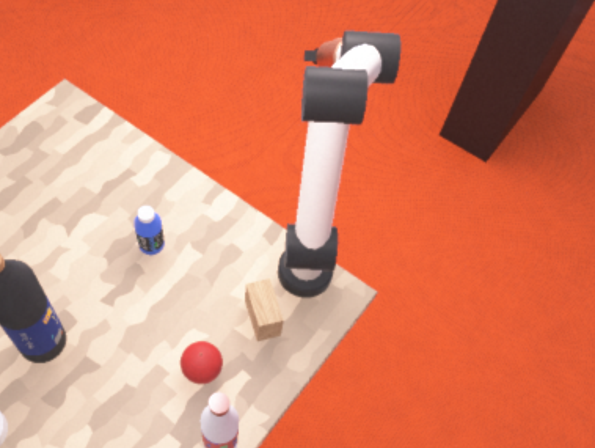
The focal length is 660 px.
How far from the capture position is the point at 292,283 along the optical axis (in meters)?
1.259

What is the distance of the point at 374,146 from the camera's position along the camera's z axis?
7.635 ft

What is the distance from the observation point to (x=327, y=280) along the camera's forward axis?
1.270 m

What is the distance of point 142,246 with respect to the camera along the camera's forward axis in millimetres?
1278

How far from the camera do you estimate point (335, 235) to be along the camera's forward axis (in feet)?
3.920

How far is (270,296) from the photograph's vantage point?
1.199m

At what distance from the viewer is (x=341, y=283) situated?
1.309 metres

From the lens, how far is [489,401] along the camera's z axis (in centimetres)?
187.5

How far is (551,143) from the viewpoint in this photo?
2407 millimetres
